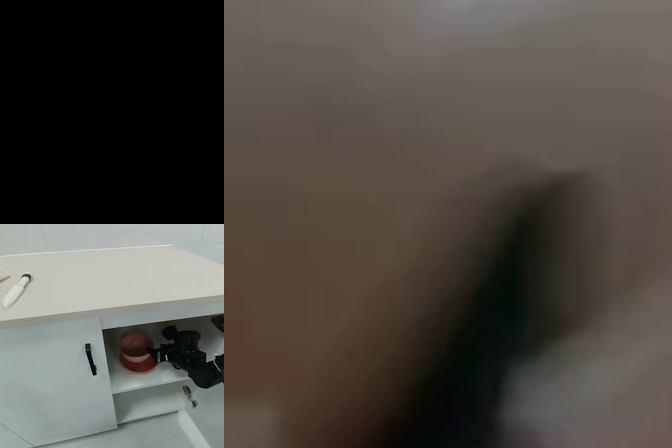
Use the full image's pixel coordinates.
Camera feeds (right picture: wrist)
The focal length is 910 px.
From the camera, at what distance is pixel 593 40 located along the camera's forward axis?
205 millimetres

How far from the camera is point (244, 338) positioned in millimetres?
190

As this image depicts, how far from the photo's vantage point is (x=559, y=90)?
205 millimetres

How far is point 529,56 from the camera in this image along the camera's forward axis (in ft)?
0.688

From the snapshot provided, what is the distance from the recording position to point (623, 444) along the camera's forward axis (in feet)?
0.588

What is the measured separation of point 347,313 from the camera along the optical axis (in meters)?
0.194

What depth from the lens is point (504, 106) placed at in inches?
8.18

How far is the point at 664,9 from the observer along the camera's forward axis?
19.6cm
